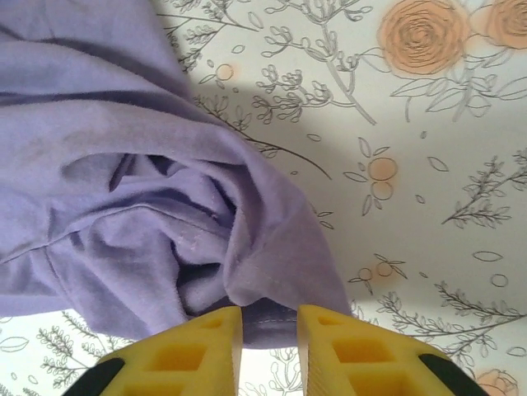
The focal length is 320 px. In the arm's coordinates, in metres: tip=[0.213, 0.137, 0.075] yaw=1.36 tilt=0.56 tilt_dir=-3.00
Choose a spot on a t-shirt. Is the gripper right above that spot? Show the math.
T-shirt: pixel (156, 206)
Going straight down, the gripper lands at: (285, 298)
Gap right in the picture: about -0.061 m
Gap up in the picture: about 0.037 m
Picture right, in the arm's axes = (cos(yaw), sin(yaw)) = (cos(1.36), sin(1.36)) = (0.209, 0.978)
Picture up, in the arm's axes = (-sin(yaw), cos(yaw)) = (-0.978, 0.209)
Move = gap right * picture right + gap up * picture up = -0.061 * (0.209, 0.978) + 0.037 * (-0.978, 0.209) = (-0.049, -0.052) m
Goal = tip + move = (0.213, 0.137) + (-0.049, -0.052) = (0.164, 0.085) m
Length of the move = sqrt((-0.049)^2 + (-0.052)^2) = 0.071 m
Lined up (within 0.02 m)? 0.071 >= 0.02, so no
